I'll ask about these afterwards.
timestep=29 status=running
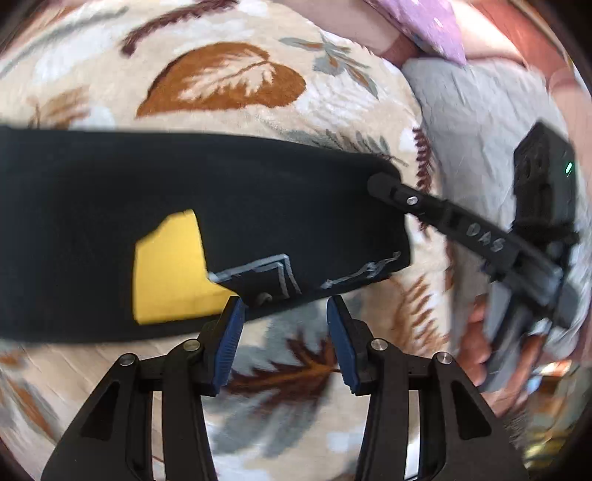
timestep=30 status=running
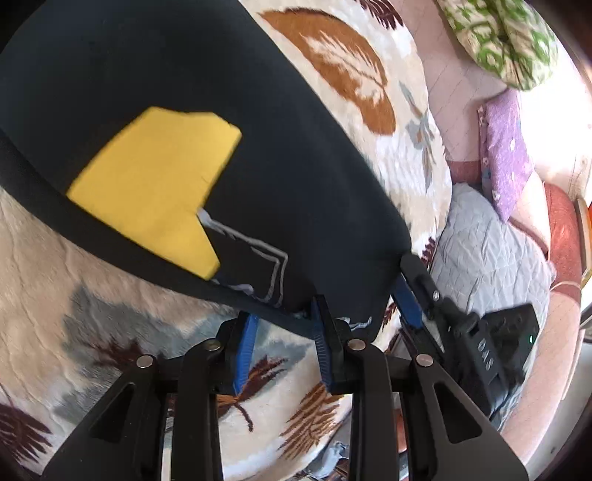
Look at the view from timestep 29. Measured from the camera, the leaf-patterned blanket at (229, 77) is 16 cm away.
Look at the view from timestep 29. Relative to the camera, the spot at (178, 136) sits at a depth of 13 cm.
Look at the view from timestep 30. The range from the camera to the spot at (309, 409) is 18 cm.
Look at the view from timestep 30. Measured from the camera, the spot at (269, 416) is 15 cm away.
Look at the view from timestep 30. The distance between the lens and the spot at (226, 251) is 10 cm.
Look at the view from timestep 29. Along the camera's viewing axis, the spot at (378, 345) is 7 cm out.
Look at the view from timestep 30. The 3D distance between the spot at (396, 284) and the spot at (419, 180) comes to 17 cm.
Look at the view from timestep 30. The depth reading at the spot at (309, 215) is 12 cm.
